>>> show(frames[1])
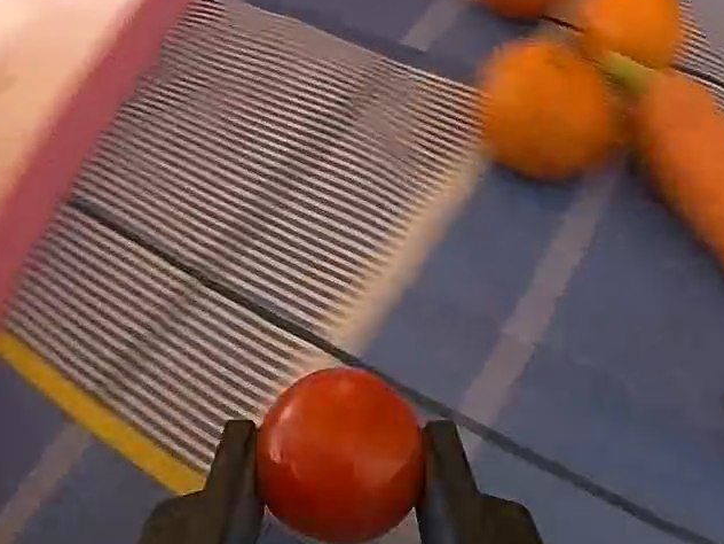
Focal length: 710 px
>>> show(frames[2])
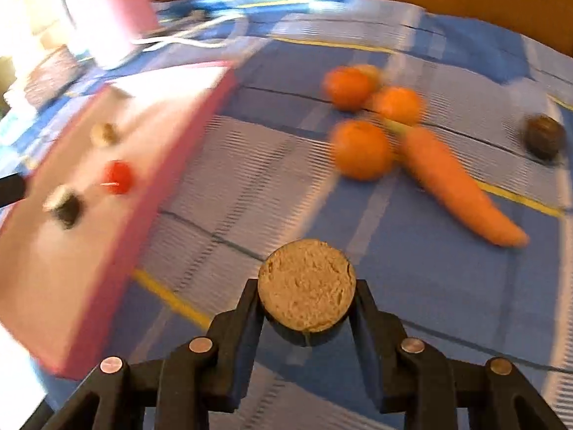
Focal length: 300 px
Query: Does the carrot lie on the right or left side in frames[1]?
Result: right
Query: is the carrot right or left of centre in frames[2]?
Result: right
